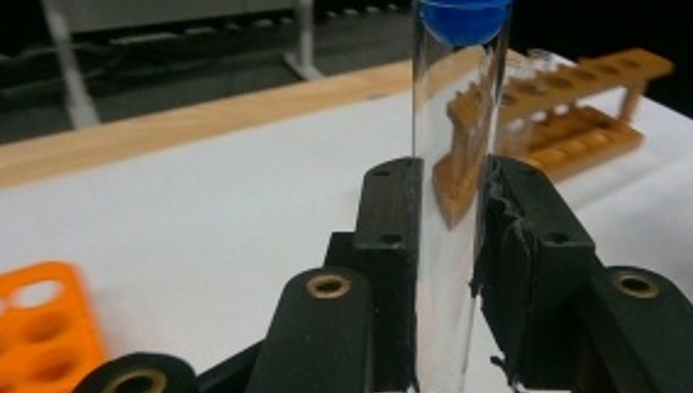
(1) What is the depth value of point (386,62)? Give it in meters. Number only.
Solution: 2.156
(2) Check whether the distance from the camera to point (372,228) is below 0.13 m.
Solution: yes
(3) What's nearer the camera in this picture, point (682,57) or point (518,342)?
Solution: point (518,342)
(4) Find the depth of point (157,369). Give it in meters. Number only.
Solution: 0.063
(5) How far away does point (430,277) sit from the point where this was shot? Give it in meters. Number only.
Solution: 0.084
